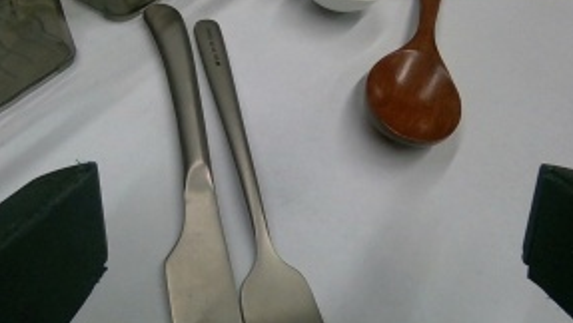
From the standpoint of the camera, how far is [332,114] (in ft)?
0.628

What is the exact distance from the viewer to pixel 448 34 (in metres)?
0.235

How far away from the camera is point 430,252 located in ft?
0.513

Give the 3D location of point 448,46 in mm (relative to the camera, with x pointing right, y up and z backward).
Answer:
(85, 61, -229)

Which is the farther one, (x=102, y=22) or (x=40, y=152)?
(x=102, y=22)

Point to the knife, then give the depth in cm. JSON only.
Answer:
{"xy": [192, 240], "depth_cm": 14.7}

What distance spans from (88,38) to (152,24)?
31 millimetres

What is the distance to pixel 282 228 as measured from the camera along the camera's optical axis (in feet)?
0.510

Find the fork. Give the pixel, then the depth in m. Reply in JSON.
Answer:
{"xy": [262, 248], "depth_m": 0.148}

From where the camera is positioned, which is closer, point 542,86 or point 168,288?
point 168,288

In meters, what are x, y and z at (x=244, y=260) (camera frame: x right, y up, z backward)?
(-0.014, -0.033, -0.147)

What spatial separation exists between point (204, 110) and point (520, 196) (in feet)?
0.438

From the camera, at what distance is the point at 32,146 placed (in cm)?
16.4

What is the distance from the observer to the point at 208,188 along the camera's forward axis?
0.522 ft

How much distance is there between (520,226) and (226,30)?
0.519 feet

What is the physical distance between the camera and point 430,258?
0.155 metres

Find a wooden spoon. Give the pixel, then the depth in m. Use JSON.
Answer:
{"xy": [410, 90], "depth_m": 0.189}

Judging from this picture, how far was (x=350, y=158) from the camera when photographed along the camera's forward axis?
0.178 meters

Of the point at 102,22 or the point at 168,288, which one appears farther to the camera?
the point at 102,22

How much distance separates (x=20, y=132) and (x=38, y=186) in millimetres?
108
